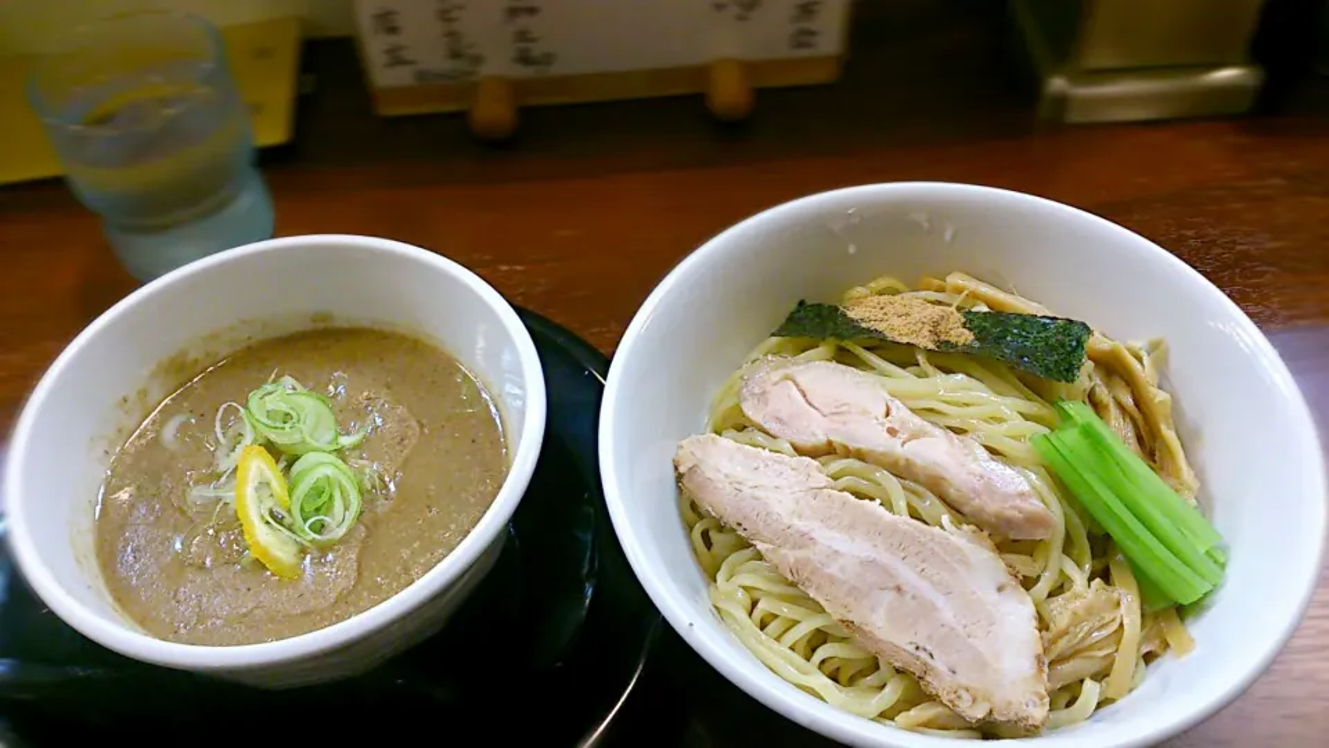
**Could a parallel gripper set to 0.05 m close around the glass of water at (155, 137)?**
no

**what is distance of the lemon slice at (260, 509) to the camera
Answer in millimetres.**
387 mm

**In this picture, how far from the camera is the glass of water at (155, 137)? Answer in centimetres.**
52.4 cm

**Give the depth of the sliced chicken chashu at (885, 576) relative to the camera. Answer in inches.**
14.8 in

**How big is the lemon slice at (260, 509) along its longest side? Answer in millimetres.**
34 mm

